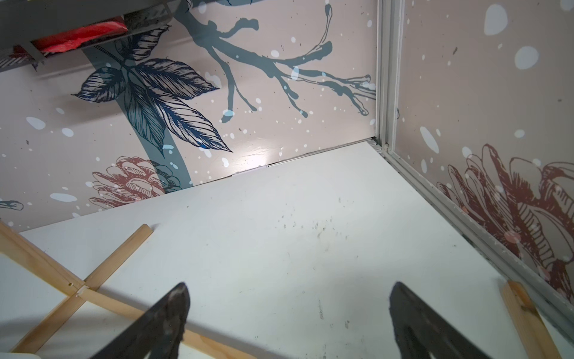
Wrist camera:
Point (201, 220) vs the red bag at (84, 38): is the first one farther from the camera?
[A] No
[B] Yes
-> B
I want the one farther from the camera, the white table at (279, 218) or point (339, 251).
[A] the white table at (279, 218)
[B] point (339, 251)
-> A
What's the depth to point (354, 174)?
[A] 19.5 centimetres
[B] 45.1 centimetres
[C] 68.5 centimetres
[D] 29.7 centimetres
-> B
